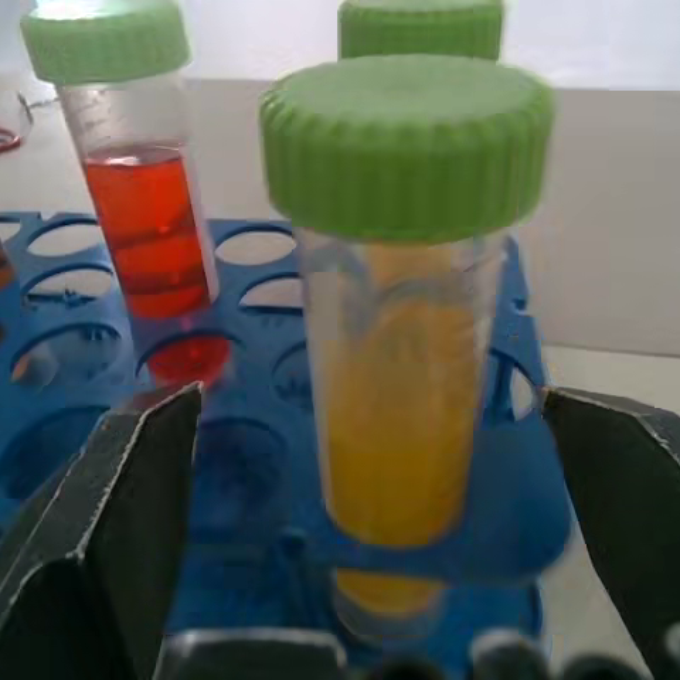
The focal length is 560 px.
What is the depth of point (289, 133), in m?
0.066
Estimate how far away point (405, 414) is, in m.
0.085
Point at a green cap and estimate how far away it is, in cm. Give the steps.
Pixel: (84, 41)
Endpoints: (26, 42), (187, 42)
Apparent size = 187 - 26 = 161 px
Physical size: about 3.5 cm
Depth = focal length * physical size / apparent size = 560 * 3.5 / 161 = 12.2 cm
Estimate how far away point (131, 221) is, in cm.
14.6
